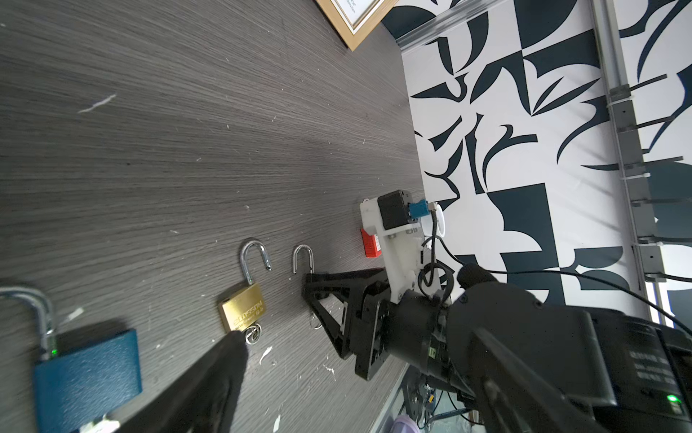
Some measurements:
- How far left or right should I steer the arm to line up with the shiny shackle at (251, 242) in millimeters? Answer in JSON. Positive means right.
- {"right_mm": -92}
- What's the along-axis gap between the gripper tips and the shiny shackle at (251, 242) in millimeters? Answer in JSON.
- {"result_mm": 122}
